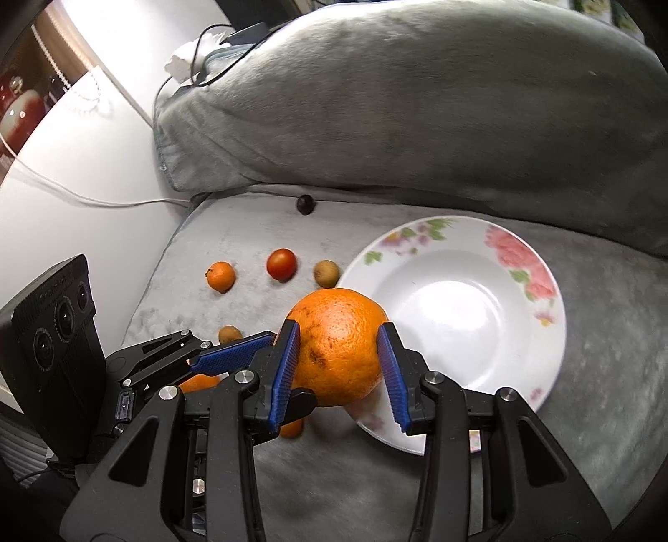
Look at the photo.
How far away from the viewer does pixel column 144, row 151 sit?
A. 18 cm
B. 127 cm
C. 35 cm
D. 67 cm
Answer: C
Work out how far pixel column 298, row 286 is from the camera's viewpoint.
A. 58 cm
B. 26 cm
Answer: B
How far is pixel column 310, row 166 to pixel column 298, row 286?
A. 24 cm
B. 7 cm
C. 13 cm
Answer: C
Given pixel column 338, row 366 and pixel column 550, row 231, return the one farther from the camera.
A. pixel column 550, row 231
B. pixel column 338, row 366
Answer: A
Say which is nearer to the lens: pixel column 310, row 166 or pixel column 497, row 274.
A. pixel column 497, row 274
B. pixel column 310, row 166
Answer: A
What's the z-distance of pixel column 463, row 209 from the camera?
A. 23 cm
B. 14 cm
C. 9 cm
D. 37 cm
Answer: A
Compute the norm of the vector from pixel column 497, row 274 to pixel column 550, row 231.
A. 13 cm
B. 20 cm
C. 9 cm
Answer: C
